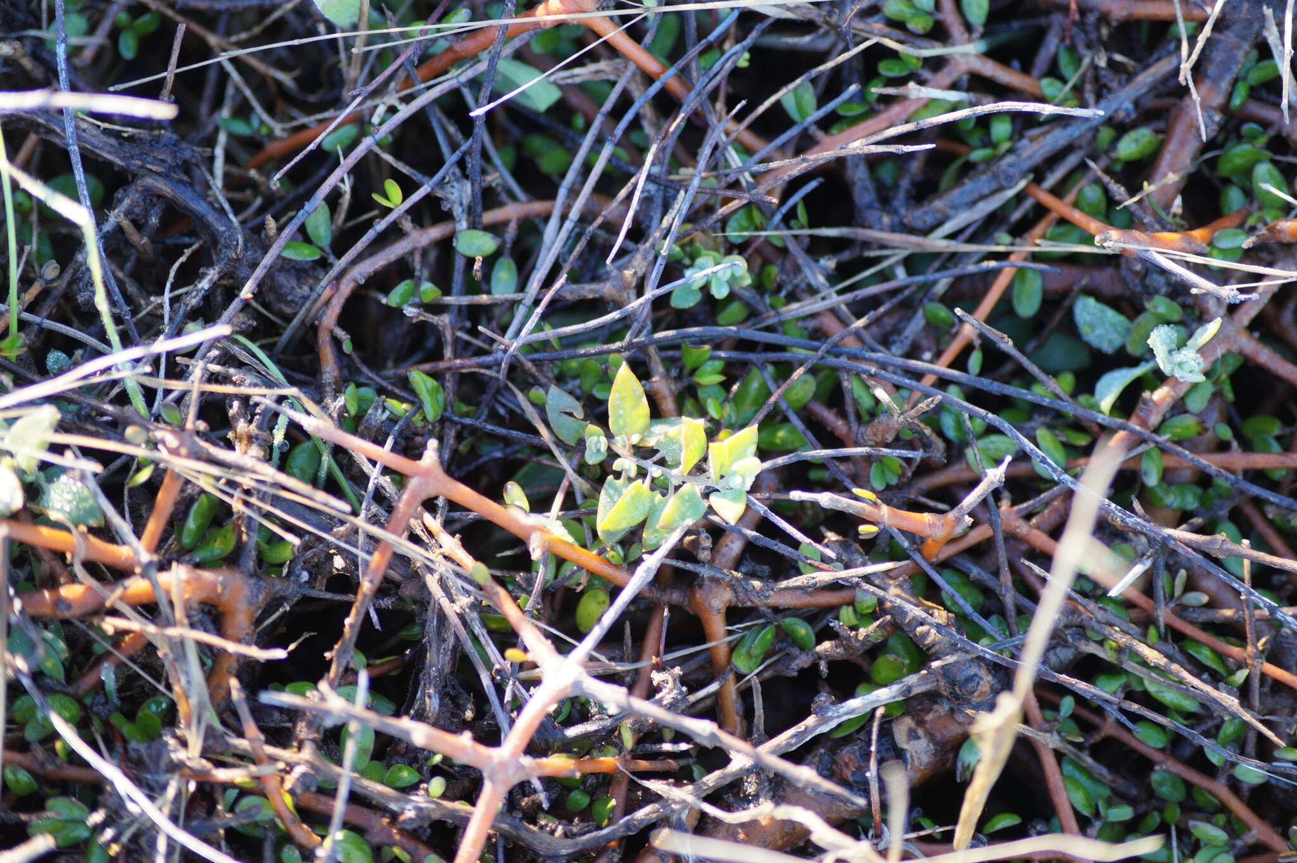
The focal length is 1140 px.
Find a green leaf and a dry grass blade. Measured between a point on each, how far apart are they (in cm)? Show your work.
Green leaf: pixel (627, 404), depth ≈ 23.1 cm
Dry grass blade: pixel (1037, 644), depth ≈ 17.6 cm
Difference across the image ≈ 7.5 cm
Depth difference = 23.1 - 17.6 = 5.5 cm
Total distance = √(difference across the image² + depth difference²) = √(7.5² + 5.5²) = 9.3 cm
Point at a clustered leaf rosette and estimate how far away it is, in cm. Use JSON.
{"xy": [662, 472], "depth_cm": 22.7}
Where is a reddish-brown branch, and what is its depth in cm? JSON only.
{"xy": [143, 592], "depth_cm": 20.6}
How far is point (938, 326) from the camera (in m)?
0.27
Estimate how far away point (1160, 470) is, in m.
0.25
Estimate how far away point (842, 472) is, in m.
0.25
